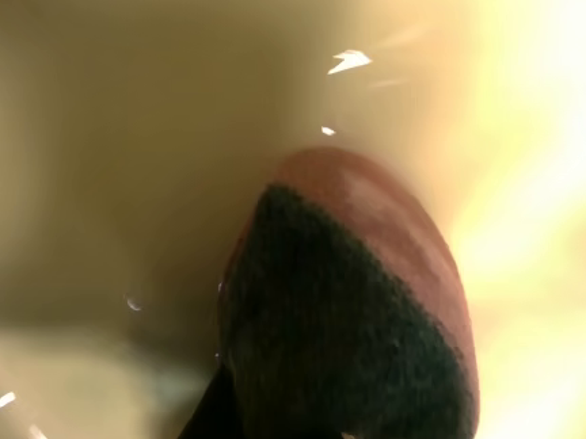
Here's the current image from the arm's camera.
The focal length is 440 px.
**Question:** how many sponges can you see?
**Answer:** there is one sponge in view.

**Question:** I want to know how far the sponge located at (353, 332) is from the camera. Reply in plain English.
**Answer:** The sponge located at (353, 332) has a depth from the camera of 7 cm.

**Question:** Distance of pixel (392, 385) from camera < 4.7 cm? Reply YES or NO.
**Answer:** NO

**Question:** Say the depth of pixel (503, 328). Reply in plain English.
**Answer:** The scene depth at pixel (503, 328) is 9 cm.

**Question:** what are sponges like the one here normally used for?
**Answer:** they're normally used for scrubbing and washing dishes or other surfaces.

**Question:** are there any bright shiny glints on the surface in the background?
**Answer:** yes, there are a few small bright glints on it.

